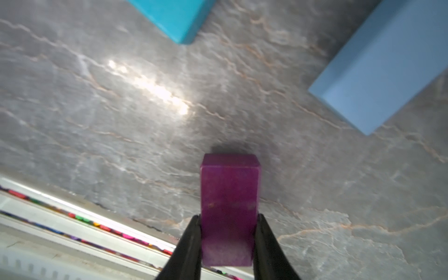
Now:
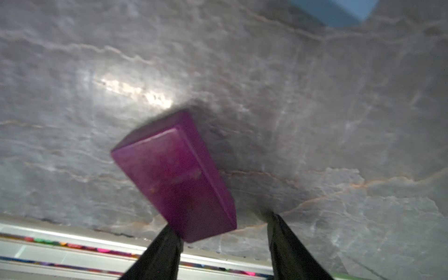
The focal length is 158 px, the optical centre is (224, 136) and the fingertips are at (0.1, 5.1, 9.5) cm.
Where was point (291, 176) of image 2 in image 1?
[297, 210]
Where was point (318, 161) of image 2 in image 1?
[320, 203]
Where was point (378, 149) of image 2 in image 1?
[364, 203]
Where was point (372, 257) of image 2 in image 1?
out of view
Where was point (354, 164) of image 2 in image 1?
[345, 210]
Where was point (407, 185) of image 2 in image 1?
[382, 233]
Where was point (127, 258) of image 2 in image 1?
[144, 247]
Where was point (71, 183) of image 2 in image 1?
[132, 182]
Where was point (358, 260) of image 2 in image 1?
out of view
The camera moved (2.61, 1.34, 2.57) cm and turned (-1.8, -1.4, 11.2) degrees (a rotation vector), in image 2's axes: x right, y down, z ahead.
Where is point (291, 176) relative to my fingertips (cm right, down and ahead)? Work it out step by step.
In image 1: (297, 210)
Lens distortion: small
Corrected for the turn = (297, 210) rotated by (1.8, 1.4, -11.2) degrees = (313, 189)
Parallax in x = 313 - 291 = 22 px
Pixels from centre = 313 - 224 = 89 px
Depth = (focal length * move right - pixels from centre * move ahead) / parallax = (158 * 2.61 - 89 * 2.57) / 22 = (412.38 - 228.73) / 22 = 183.65 / 22 = 8.3 cm
Right of the camera = (x - centre x) * depth / focal length = (291 - 224) * 8.3 / 158 = 3.5 cm
Down from the camera = (y - centre y) * depth / focal length = (176 - 136) * 8.3 / 158 = 2.1 cm
From the fingertips = (right, down, depth) - fingertips = (3.5, 2.1, 8.3) - (0.1, 5.1, 9.5) = (3.4, -3.0, -1.2) cm
Would closing now pinch that exact spot? no
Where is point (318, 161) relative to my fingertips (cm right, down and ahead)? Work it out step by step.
In image 1: (320, 203)
Lens distortion: small
Corrected for the turn = (320, 203) rotated by (1.8, 1.4, -11.2) degrees = (335, 178)
Parallax in x = 335 - 318 = 17 px
Pixels from centre = 335 - 224 = 111 px
Depth = (focal length * move right - pixels from centre * move ahead) / parallax = (158 * 2.61 - 111 * 2.57) / 17 = (412.38 - 285.27) / 17 = 127.11 / 17 = 7.5 cm
Right of the camera = (x - centre x) * depth / focal length = (318 - 224) * 7.5 / 158 = 4.5 cm
Down from the camera = (y - centre y) * depth / focal length = (161 - 136) * 7.5 / 158 = 1.2 cm
From the fingertips = (right, down, depth) - fingertips = (4.5, 1.2, 7.5) - (0.1, 5.1, 9.5) = (4.4, -3.9, -2.0) cm
Would closing now pinch that exact spot? no
